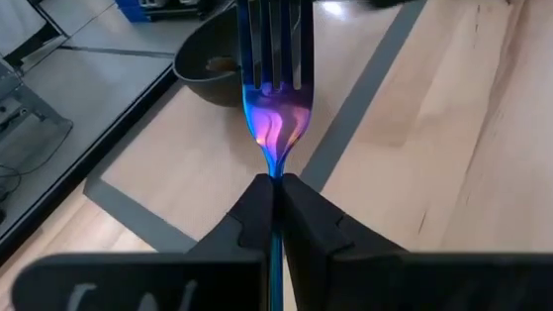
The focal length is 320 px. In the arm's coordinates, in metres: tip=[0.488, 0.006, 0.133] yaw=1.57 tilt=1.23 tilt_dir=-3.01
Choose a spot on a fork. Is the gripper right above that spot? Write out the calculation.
Fork: at (278, 103)
Where the gripper would land: (278, 191)
Gap right in the picture ≈ 0.008 m
Gap up in the picture ≈ 0.018 m
Picture right, in the arm's axes = (cos(yaw), sin(yaw)) = (cos(1.57), sin(1.57)) = (0.001, 1.000)
Picture up, in the arm's axes = (-sin(yaw), cos(yaw)) = (-1.000, 0.001)
Move = gap right × picture right + gap up × picture up = 0.008 × (0.001, 1.000) + 0.018 × (-1.000, 0.001) = (-0.018, 0.008) m
Target = tip + move = (0.488, 0.006) + (-0.018, 0.008) = (0.470, 0.014) m
Distance to move = √((-0.018)² + 0.008²) = 0.01970 m
Lined up (within 0.02 m)? 0.01970 < 0.02, so yes
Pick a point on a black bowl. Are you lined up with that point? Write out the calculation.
Black bowl: at (210, 44)
Where the gripper would land: (278, 191)
Gap right in the picture ≈ -0.086 m
Gap up in the picture ≈ 0.307 m
Picture right, in the arm's axes = (cos(yaw), sin(yaw)) = (cos(1.57), sin(1.57)) = (0.001, 1.000)
Picture up, in the arm's axes = (-sin(yaw), cos(yaw)) = (-1.000, 0.001)
Move = gap right × picture right + gap up × picture up = -0.086 × (0.001, 1.000) + 0.307 × (-1.000, 0.001) = (-0.307, -0.086) m
Target = tip + move = (0.488, 0.006) + (-0.307, -0.086) = (0.181, -0.080) m
Distance to move = √((-0.307)² + (-0.086)²) = 0.319 m
Lined up (within 0.02 m)? 0.319 ≥ 0.02, so no
